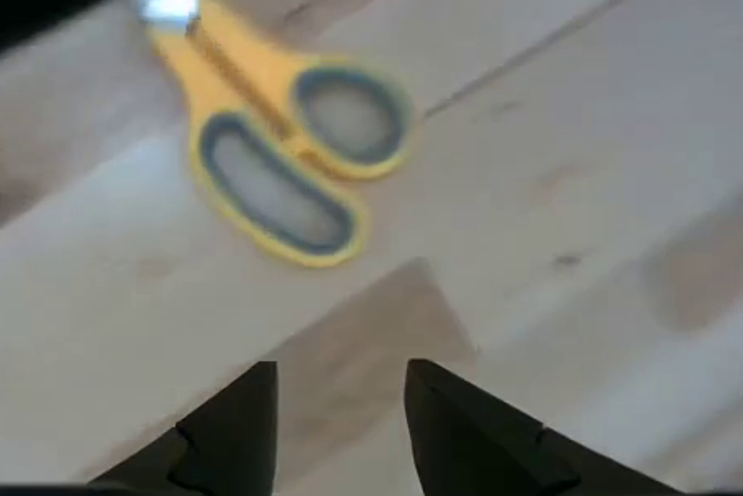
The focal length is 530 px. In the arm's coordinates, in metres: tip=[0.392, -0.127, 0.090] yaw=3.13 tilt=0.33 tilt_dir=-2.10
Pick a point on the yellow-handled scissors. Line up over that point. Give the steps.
Yellow-handled scissors: pixel (281, 150)
Spot straight below the gripper: (285, 331)
Offset right in the image ≈ -0.002 m
Offset up in the image ≈ 0.066 m
Image right, in the arm's axes = (cos(yaw), sin(yaw)) = (cos(3.13), sin(3.13)) = (-1.000, 0.012)
Image up, in the arm's axes = (-sin(yaw), cos(yaw)) = (-0.012, -1.000)
Move = offset right × image right + offset up × image up = -0.002 × (-1.000, 0.012) + 0.066 × (-0.012, -1.000) = (0.001, -0.066) m
Goal = tip + move = (0.392, -0.127) + (0.001, -0.066) = (0.393, -0.193) m
Distance to move = √(0.001² + (-0.066)²) = 0.066 m
Lined up before moving (within 0.02 m)? 0.066 ≥ 0.02, so no
